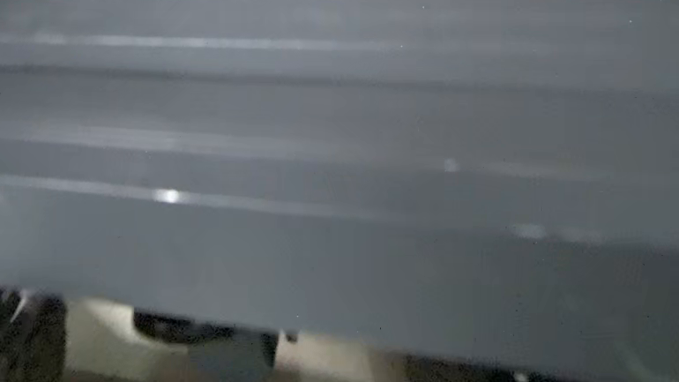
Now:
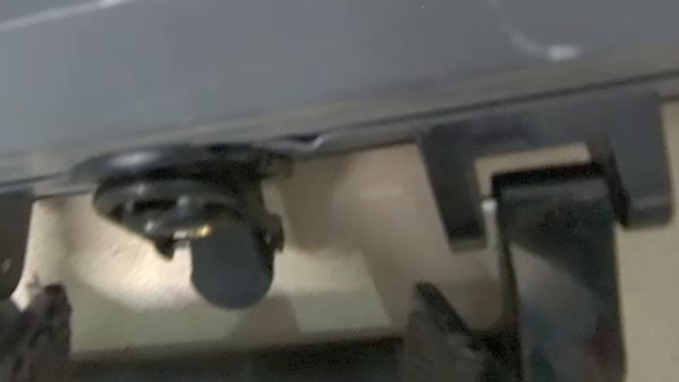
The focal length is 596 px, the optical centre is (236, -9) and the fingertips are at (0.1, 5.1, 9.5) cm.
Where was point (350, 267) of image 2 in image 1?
[355, 359]
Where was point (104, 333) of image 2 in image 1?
[94, 355]
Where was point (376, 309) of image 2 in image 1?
out of view
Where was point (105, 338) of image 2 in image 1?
[95, 360]
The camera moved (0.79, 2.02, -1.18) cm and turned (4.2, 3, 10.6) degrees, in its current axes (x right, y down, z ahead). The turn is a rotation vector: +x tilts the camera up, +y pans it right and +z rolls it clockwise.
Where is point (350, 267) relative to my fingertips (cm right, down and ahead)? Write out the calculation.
Match in image 1: (355, 359)
Lens distortion: small
With the camera's turn undone = (355, 359) rotated by (-4.2, -3, -10.6) degrees = (400, 390)
Disparity in y = 390 - 267 = 123 px
Pixels from centre = 390 - (-9) = 399 px
Depth = (focal length · move down - pixels from centre · move ahead) / disparity = (596 · 2.02 - 399 · (-1.18)) / 123 = (1203.92 - (-470.82)) / 123 = 1674.74 / 123 = 13.6 cm
Right of the camera ≈ 2.6 cm
Down from the camera ≈ 5.9 cm
From the fingertips = (right, down, depth) - fingertips = (2.6, 5.9, 13.6) - (0.1, 5.1, 9.5) = (2.5, 0.8, 4.1) cm
Between the fingers? no
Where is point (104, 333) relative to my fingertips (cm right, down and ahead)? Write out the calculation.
Match in image 1: (94, 355)
Lens distortion: small
With the camera's turn undone = (94, 355) rotated by (-4.2, -3, -10.6) degrees = (131, 447)
Disparity in y = 447 - 333 = 114 px
Pixels from centre = 447 - (-9) = 456 px
Depth = (focal length · move down - pixels from centre · move ahead) / disparity = (596 · 2.02 - 456 · (-1.18)) / 114 = (1203.92 - (-538.08)) / 114 = 1742 / 114 = 15.3 cm
Right of the camera ≈ -3.4 cm
Down from the camera ≈ 8.2 cm
From the fingertips = (right, down, depth) - fingertips = (-3.4, 8.2, 15.3) - (0.1, 5.1, 9.5) = (-3.5, 3.1, 5.8) cm
Between the fingers? no
